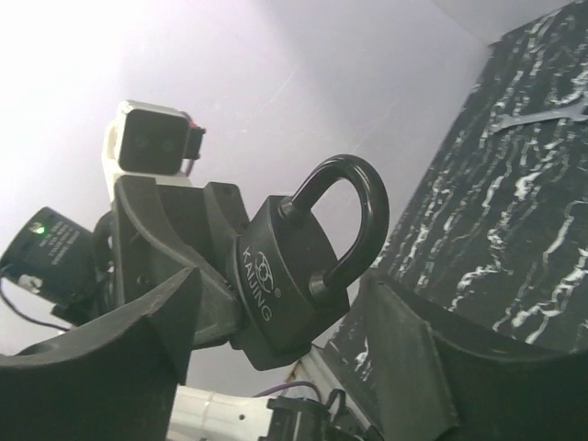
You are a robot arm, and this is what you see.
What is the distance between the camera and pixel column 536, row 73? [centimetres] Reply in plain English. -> The camera is separated from pixel column 536, row 73 by 64.4 cm.
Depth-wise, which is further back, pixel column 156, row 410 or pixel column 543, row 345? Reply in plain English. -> Of pixel column 156, row 410 and pixel column 543, row 345, the more remote from the camera is pixel column 543, row 345.
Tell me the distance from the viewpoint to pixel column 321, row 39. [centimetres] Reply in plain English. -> Measured from the camera, pixel column 321, row 39 is 77.6 cm away.
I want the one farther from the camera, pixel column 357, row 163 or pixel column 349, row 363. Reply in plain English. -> From the camera's viewpoint, the farther of pixel column 357, row 163 and pixel column 349, row 363 is pixel column 349, row 363.
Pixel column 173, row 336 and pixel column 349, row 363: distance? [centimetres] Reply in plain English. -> Measured in 3D, the distance from pixel column 173, row 336 to pixel column 349, row 363 is 62.4 cm.
